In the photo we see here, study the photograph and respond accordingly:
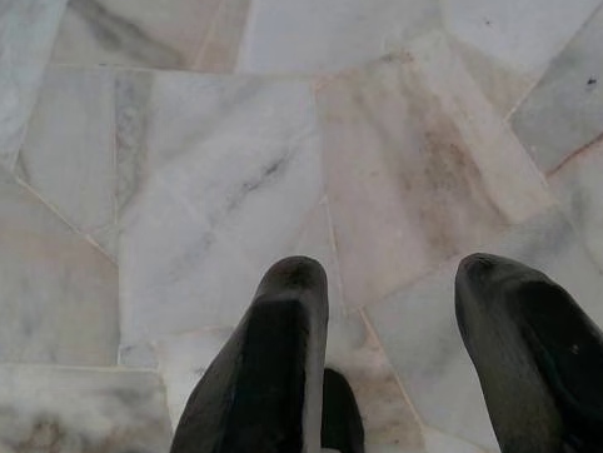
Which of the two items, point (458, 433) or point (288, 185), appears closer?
point (458, 433)

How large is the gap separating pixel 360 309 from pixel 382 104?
0.310 m

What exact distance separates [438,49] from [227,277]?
0.471 metres

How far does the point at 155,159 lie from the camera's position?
0.793 meters

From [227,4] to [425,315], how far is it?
594 millimetres

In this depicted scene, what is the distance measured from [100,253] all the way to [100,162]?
0.145 metres

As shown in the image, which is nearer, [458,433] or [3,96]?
[458,433]

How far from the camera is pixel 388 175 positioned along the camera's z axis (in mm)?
732

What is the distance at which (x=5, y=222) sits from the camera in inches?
31.67

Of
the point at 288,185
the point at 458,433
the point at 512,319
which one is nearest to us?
the point at 512,319

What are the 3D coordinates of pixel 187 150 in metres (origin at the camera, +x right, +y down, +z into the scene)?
(-0.173, -0.115, 0.789)

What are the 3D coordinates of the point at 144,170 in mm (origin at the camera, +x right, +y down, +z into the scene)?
(-237, -84, 790)

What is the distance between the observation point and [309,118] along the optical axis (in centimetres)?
77.2

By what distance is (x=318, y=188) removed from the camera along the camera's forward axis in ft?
2.435

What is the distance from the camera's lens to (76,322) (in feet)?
2.441

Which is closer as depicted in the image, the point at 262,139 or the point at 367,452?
the point at 367,452

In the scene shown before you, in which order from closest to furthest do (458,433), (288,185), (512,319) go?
(512,319) → (458,433) → (288,185)

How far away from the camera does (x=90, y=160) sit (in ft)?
2.656

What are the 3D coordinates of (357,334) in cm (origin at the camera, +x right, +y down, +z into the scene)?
(7.6, 14.7, 68.1)

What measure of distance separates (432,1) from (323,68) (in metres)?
0.205

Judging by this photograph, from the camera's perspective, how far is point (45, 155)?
32.50 inches

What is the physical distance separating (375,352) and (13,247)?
56.2 centimetres

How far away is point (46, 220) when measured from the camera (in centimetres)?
79.3
